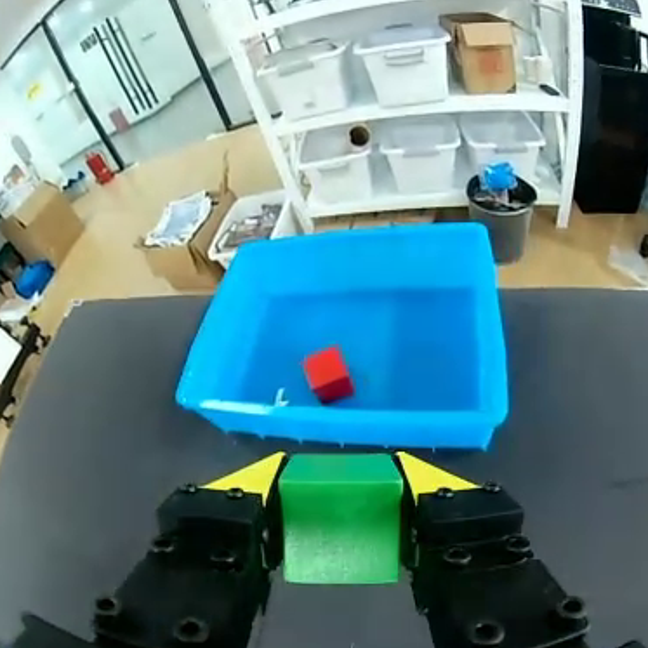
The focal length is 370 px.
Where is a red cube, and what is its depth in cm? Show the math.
Location: (325, 367)
Edges: (318, 351), (336, 398)
Apparent span = √((336 - 318)² + (398 - 351)²) = 50 px
True span ≈ 3.9 cm
Distance = focal length × true span / apparent span = 370 × 3.9 / 50 = 28.9 cm
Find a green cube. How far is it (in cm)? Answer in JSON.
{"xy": [339, 501], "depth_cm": 8.9}
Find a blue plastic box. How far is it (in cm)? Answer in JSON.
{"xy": [402, 297], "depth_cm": 33.5}
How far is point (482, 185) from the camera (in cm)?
118.8
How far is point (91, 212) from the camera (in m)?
2.75
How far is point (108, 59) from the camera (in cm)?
223.5
